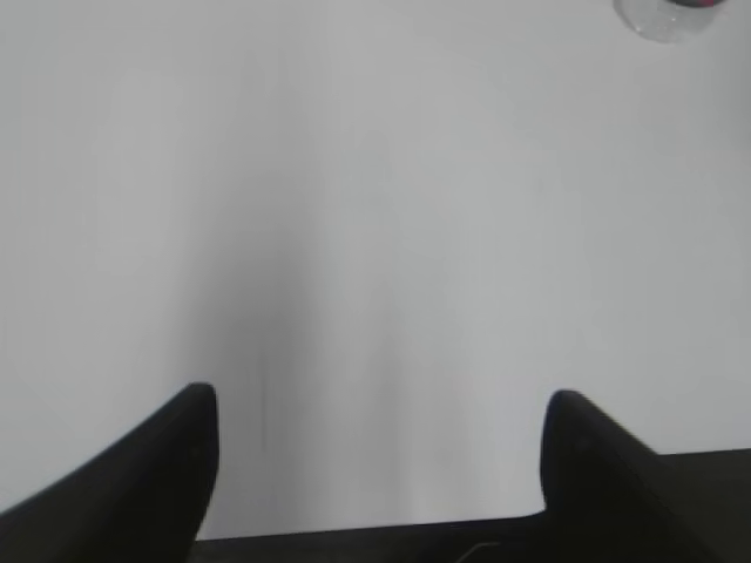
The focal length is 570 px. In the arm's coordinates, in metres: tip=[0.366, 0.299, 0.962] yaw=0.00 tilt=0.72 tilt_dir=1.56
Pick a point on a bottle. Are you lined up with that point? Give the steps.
Bottle: at (658, 20)
Going straight down, the gripper lands at: (380, 459)
Error right in the picture ≈ 0.187 m
Error up in the picture ≈ 0.285 m
Picture right, in the arm's axes = (cos(yaw), sin(yaw)) = (cos(0.00), sin(0.00)) = (1.000, 0.000)
Picture up, in the arm's axes = (-sin(yaw), cos(yaw)) = (0.000, 1.000)
Move = error right * picture right + error up * picture up = 0.187 * (1.000, 0.000) + 0.285 * (0.000, 1.000) = (0.187, 0.285) m
New position = tip + move = (0.366, 0.299) + (0.187, 0.285) = (0.553, 0.584) m
Length of the move = sqrt(0.187^2 + 0.285^2) = 0.341 m
Lined up (within 0.02 m)? 0.341 >= 0.02, so no
